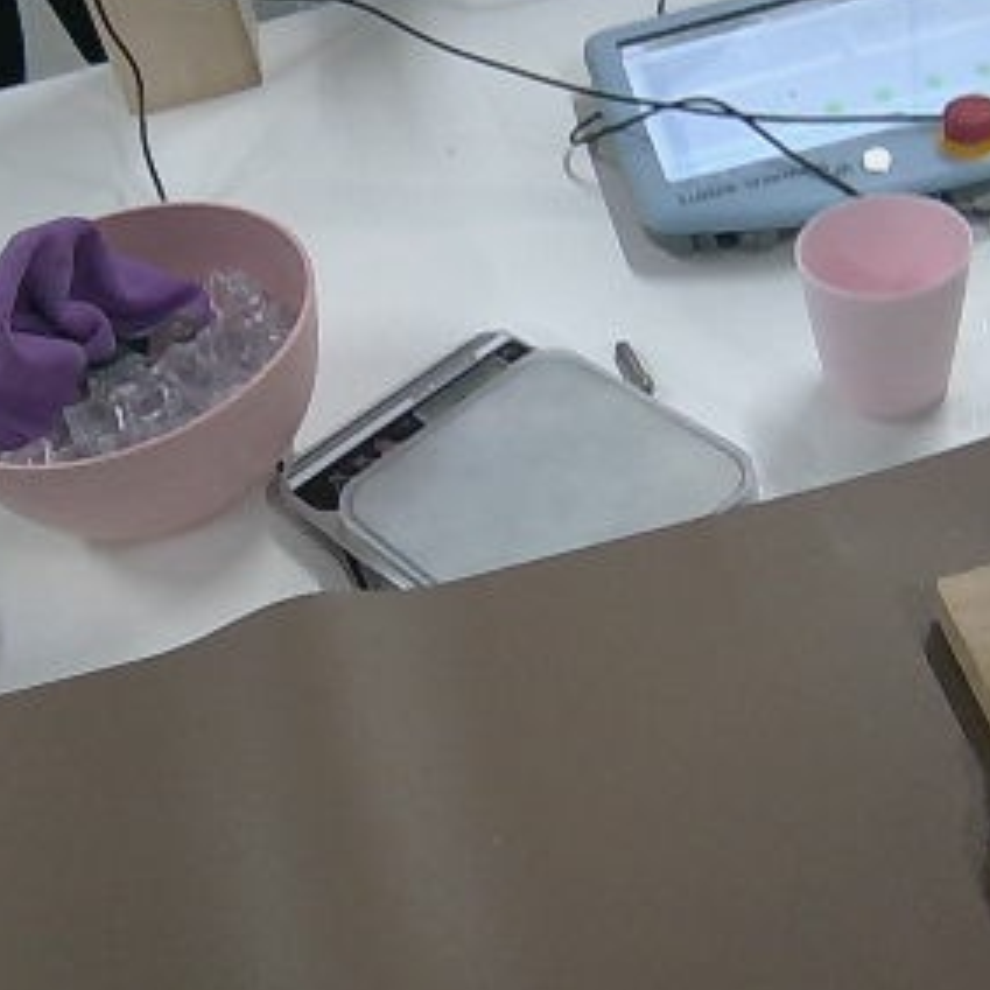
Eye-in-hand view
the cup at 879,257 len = 3.9 inches
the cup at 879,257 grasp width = 2.5 inches
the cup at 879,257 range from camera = 29.2 inches
